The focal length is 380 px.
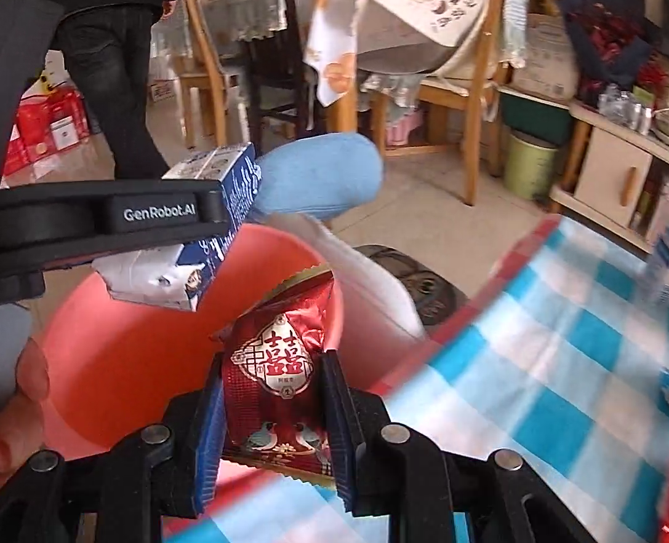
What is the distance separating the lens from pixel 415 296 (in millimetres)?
599

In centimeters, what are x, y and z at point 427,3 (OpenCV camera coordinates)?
(30.2, -76.4, 86.9)

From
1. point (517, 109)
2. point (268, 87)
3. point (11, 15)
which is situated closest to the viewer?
point (11, 15)

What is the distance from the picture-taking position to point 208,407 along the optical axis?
0.08 meters

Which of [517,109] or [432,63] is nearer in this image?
[432,63]

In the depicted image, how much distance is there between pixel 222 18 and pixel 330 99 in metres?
0.69

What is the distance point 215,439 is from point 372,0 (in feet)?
3.69

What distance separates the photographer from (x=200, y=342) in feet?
1.04

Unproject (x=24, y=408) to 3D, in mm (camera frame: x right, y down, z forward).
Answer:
(-99, 46, 86)

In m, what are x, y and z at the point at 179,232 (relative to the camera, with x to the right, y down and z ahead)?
(-0.048, -0.012, 0.109)

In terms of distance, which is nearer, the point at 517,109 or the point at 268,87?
the point at 517,109

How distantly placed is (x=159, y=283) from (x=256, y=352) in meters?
0.08

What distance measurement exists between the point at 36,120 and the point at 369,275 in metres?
2.78

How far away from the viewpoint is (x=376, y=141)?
57.28 inches

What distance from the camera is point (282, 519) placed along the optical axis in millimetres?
173

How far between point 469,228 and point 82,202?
1289 millimetres

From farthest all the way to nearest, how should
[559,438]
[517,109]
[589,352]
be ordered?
[517,109] → [589,352] → [559,438]

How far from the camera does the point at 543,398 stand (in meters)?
0.24

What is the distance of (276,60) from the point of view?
124.3 cm

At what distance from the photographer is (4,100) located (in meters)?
0.07

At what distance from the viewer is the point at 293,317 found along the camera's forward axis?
0.386ft

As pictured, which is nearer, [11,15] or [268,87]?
[11,15]

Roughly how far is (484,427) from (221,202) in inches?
8.38
